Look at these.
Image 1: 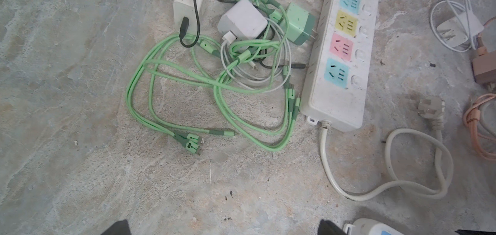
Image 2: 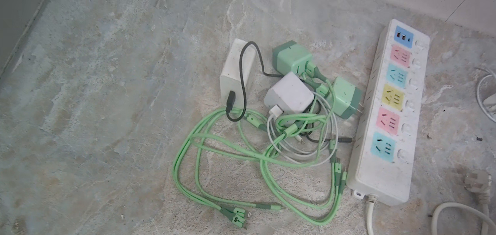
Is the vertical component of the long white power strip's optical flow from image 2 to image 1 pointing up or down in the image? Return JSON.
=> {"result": "up"}
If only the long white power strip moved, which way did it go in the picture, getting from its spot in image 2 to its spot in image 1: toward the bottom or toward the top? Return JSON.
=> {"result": "toward the top"}
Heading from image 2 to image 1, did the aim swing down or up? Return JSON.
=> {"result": "down"}
